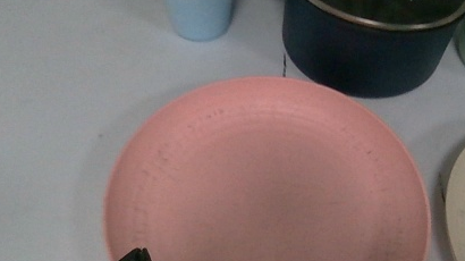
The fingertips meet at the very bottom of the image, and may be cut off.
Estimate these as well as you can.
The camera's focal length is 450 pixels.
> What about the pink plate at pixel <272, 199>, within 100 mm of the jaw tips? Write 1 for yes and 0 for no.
0
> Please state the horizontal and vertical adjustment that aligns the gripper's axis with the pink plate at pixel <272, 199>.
left 19 mm; down 128 mm
